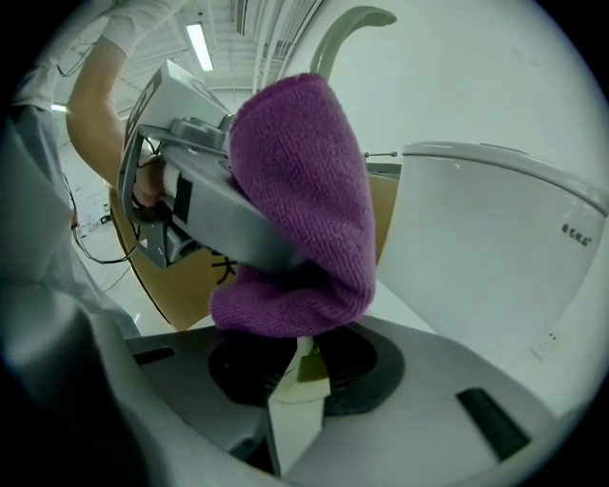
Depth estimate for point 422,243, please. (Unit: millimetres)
218 millimetres
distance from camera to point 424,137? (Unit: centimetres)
32.7 centimetres
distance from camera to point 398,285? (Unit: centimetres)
27.1 centimetres
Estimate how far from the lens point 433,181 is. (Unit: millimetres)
183 millimetres
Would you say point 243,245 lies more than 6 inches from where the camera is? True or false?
false
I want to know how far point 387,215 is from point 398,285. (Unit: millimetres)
241 millimetres
